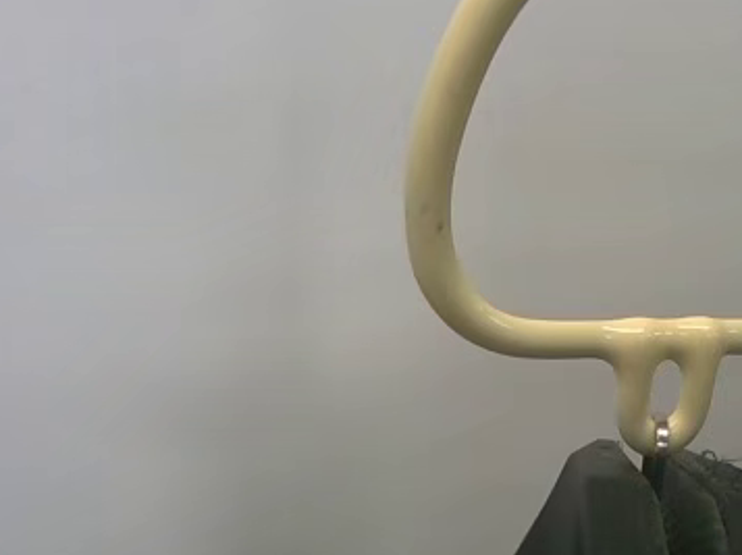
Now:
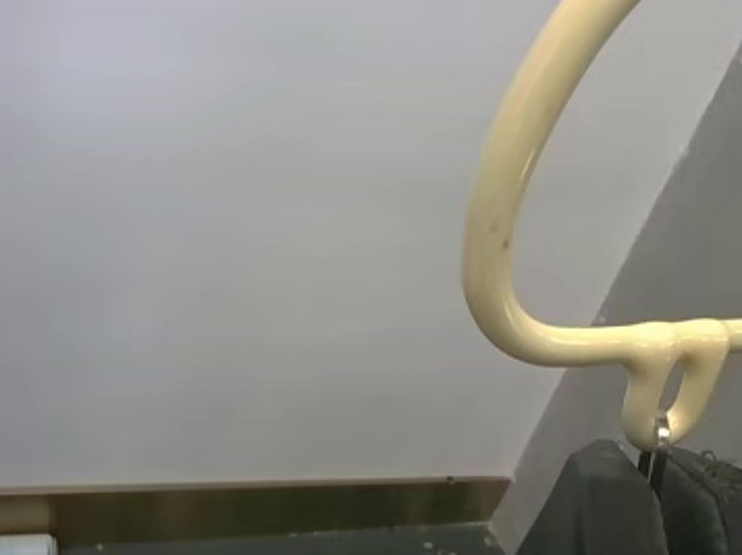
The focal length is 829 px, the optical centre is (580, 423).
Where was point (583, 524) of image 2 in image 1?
on the gripper
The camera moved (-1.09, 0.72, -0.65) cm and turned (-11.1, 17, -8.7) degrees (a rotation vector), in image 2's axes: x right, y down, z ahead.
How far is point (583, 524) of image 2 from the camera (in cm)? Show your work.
Same point in image 1: it moves with the camera, so can't triangulate
Depth by eye: about 7.5 cm
